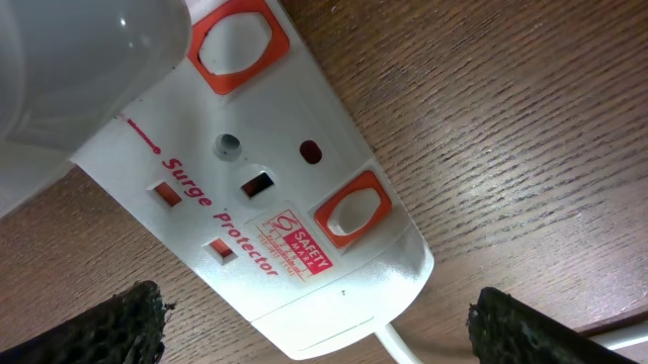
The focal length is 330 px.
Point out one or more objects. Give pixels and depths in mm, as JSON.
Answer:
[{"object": "socket", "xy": [274, 192], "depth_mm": 90}, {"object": "red-framed switch", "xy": [349, 208], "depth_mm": 95}]

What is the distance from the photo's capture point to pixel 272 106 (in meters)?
0.081

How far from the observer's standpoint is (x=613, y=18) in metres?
0.099

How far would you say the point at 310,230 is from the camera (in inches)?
3.73

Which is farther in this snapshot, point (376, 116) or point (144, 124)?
point (376, 116)

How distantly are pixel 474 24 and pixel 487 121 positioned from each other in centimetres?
3.2

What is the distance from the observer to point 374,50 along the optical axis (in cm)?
9.9

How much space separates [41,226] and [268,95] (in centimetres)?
11.0

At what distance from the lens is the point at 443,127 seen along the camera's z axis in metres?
0.112

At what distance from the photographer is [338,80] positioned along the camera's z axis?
0.335ft

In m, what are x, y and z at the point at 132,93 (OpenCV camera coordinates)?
(-0.041, -0.019, 0.072)

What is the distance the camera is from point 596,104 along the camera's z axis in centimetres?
11.2

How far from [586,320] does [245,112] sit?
0.633 feet

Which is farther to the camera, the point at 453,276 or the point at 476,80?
the point at 453,276

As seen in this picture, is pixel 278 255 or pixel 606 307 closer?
pixel 278 255

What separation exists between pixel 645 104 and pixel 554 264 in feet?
0.233

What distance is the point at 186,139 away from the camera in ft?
0.266

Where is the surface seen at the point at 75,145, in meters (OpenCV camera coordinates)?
(-0.058, -0.008, 0.076)
